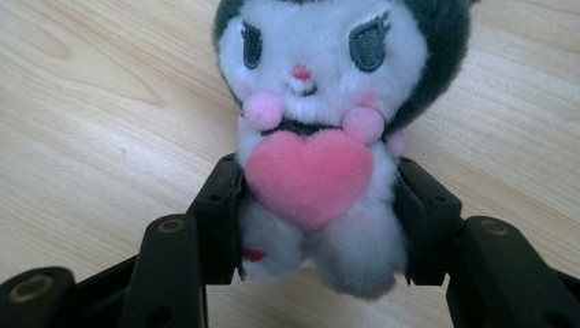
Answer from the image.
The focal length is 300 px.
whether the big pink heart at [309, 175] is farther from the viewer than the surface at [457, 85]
no
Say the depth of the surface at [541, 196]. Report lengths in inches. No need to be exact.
It's 5 inches away.
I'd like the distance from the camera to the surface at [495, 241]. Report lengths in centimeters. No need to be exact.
Its depth is about 6 centimeters.
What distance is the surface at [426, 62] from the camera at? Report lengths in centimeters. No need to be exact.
Somewhere near 6 centimeters.
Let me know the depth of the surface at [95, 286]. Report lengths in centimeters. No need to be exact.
6 centimeters.
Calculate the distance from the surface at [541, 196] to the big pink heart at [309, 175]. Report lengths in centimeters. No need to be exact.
That's roughly 13 centimeters.
